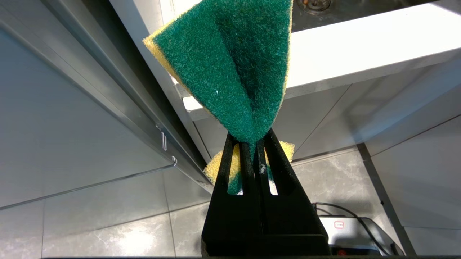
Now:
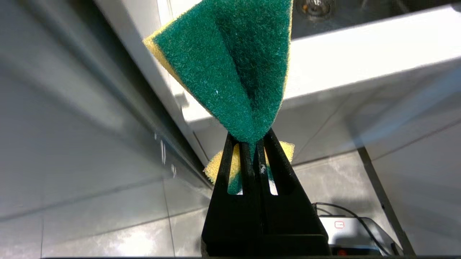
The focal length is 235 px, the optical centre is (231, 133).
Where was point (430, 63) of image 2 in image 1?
[429, 54]
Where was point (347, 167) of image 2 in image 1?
[346, 162]
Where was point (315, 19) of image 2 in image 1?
[315, 13]
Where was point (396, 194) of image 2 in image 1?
[395, 189]
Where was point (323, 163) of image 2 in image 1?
[322, 159]
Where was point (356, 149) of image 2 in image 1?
[355, 145]
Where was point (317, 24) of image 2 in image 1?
[317, 18]
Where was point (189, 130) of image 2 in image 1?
[189, 120]
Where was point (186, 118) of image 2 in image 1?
[186, 107]
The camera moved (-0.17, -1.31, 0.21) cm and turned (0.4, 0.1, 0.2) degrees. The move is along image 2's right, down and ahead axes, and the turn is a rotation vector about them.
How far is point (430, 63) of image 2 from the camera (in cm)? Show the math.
Match in image 1: (429, 54)
Lens distortion: small
Corrected for the turn = (429, 54) rotated by (-0.4, -0.1, -0.2) degrees = (428, 55)
Disparity in y = 55 - 63 = -8 px, too small to triangulate
Estimated depth ≈ 36.5 cm
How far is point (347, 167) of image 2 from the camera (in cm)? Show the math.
Match in image 1: (346, 162)
Lens distortion: small
Corrected for the turn = (346, 162) rotated by (-0.4, -0.1, -0.2) degrees = (346, 163)
Disparity in y = 163 - 167 = -4 px, too small to triangulate
Estimated depth ≈ 107.1 cm
